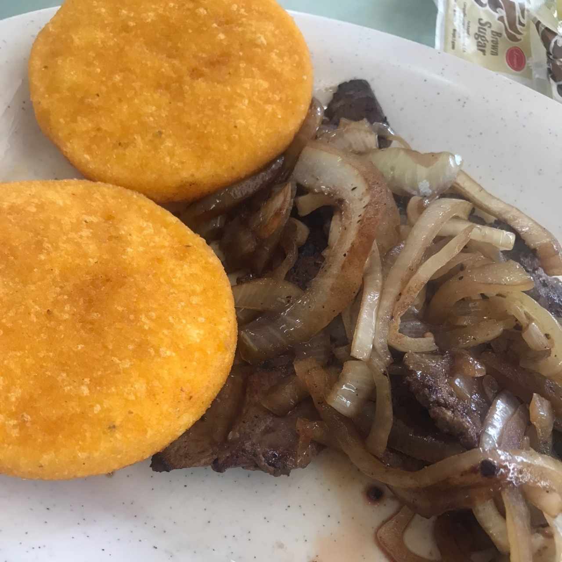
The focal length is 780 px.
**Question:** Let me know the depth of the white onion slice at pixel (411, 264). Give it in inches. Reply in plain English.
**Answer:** Roughly 10.5 inches from the viewpoint.

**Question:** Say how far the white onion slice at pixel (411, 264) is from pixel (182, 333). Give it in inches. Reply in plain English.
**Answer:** ~3.2 inches

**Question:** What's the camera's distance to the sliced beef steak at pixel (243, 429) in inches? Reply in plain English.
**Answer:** Estimated at 10.4 inches.

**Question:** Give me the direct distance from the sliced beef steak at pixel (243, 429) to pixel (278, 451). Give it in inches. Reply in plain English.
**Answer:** About 0.6 inches.

